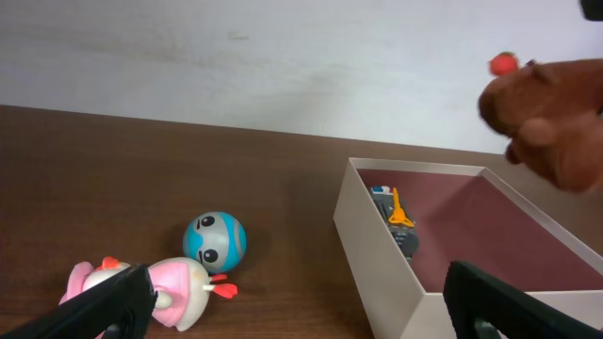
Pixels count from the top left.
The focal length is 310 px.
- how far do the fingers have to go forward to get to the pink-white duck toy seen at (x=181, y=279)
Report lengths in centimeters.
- 10.2cm along the approach axis.
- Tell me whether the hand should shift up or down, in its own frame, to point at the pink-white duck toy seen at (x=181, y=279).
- To aim directly at the pink-white duck toy seen at (x=181, y=279), the end effector must shift, in its own frame, down.
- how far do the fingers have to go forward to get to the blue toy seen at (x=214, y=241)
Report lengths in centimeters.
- 14.4cm along the approach axis.
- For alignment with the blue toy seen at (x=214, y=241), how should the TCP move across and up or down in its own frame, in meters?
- To line the gripper up with the blue toy seen at (x=214, y=241) in its own frame, it should move 0.078m left and 0.104m down.
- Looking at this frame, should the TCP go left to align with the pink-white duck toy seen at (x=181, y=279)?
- yes
